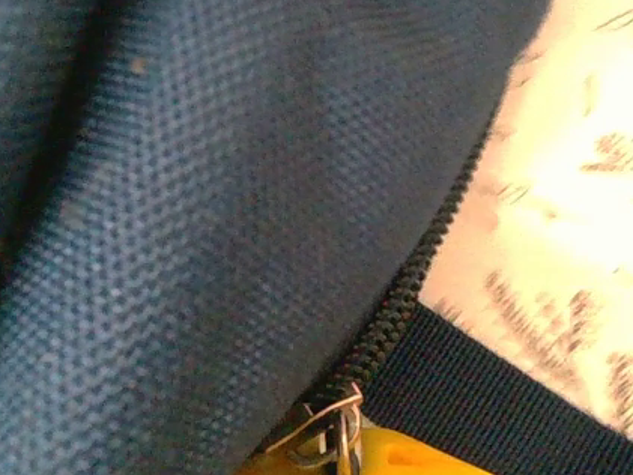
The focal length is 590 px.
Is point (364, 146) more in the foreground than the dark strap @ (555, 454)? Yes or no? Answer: yes
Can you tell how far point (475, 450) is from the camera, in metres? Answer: It's about 0.107 metres away.
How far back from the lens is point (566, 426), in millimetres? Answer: I'd estimate 105 millimetres.
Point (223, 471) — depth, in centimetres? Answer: Approximately 6.4 centimetres.
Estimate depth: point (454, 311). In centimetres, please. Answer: Point (454, 311) sits about 11.3 centimetres away.
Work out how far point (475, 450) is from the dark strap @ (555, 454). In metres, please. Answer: About 0.014 metres apart.
